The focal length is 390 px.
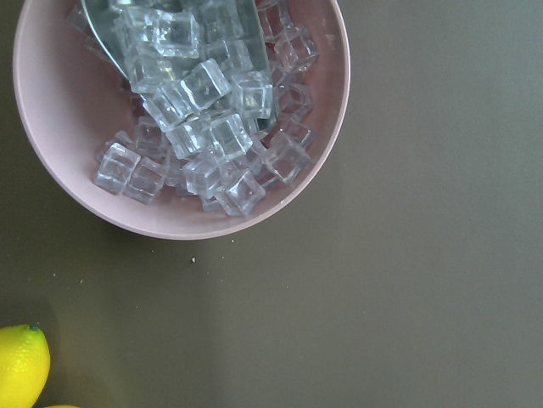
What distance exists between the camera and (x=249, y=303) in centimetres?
34.2

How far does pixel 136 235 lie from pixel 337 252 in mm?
174

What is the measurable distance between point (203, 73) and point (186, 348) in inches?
9.26

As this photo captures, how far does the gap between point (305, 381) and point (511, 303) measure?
193 millimetres

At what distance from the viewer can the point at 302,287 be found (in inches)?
13.44

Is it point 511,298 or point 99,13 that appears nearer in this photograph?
point 99,13

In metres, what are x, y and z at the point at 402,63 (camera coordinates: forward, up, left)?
(0.328, 0.116, -0.109)

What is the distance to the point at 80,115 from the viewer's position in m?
0.28

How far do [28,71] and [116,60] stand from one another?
53 millimetres

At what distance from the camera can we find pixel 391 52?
1.072 ft

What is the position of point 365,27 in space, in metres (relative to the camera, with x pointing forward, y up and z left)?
(0.325, 0.145, -0.077)

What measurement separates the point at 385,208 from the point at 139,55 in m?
0.22

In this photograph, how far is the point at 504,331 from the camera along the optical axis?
1.131 feet

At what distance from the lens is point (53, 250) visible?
33.9cm

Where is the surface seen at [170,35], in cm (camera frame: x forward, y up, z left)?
(23.6, 10.1, 6.1)

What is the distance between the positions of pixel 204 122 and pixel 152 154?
0.06 m

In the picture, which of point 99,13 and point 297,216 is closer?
point 99,13

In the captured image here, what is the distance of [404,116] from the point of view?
33.1 cm

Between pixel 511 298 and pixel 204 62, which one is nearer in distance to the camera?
pixel 204 62

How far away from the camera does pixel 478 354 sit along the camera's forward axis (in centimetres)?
34.6

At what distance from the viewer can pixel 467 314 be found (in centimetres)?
34.3
